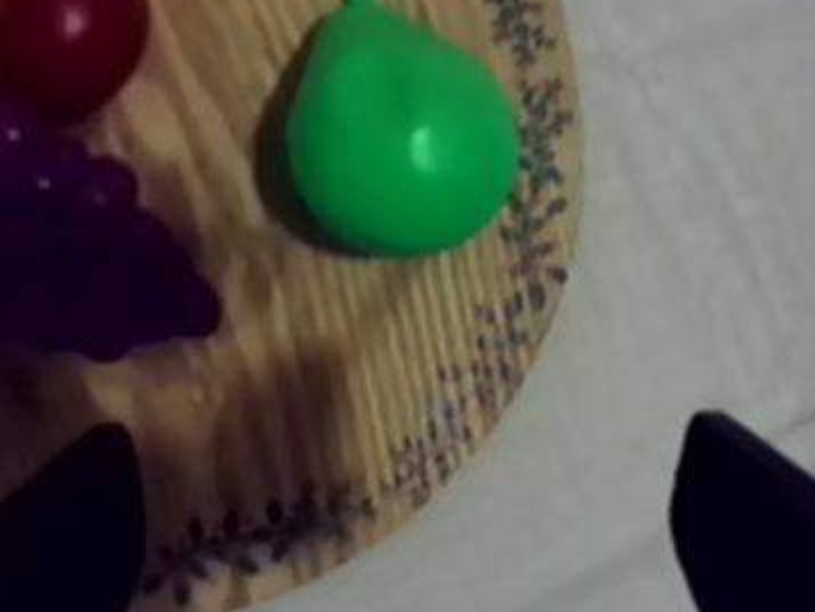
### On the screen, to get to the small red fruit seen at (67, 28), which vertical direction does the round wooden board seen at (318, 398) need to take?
up

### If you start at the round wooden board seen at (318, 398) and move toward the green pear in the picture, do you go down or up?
up

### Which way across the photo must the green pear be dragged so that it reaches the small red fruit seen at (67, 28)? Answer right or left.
left

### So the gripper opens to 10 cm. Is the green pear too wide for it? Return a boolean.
false

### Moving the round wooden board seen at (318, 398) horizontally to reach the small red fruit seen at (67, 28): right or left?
left

